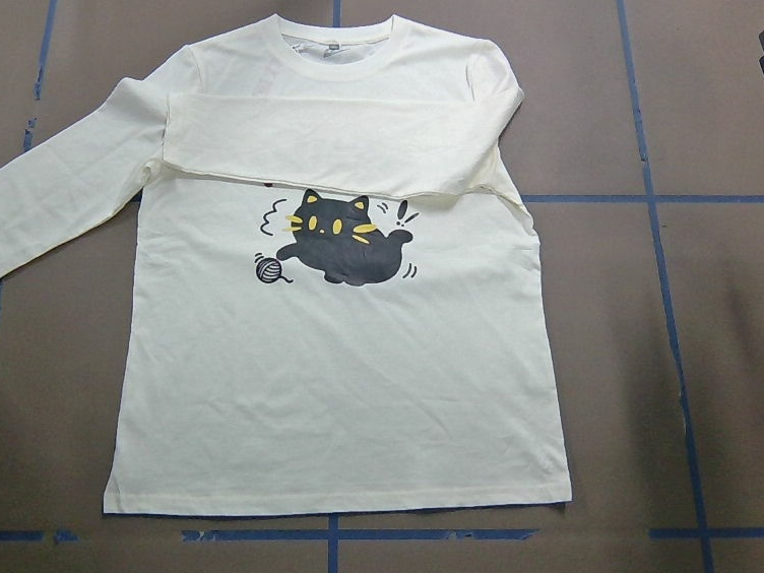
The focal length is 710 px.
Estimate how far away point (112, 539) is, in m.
0.755
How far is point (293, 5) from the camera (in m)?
1.008
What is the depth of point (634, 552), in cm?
75.6
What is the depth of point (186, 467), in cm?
77.8
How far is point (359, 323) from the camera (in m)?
0.837
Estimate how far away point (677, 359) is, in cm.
82.6
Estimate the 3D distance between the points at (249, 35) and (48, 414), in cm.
56.0
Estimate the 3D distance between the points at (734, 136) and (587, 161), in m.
0.200
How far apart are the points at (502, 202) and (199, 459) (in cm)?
47.7
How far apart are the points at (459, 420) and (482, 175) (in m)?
0.310
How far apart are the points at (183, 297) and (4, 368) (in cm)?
21.7
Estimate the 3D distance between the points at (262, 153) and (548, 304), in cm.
40.6
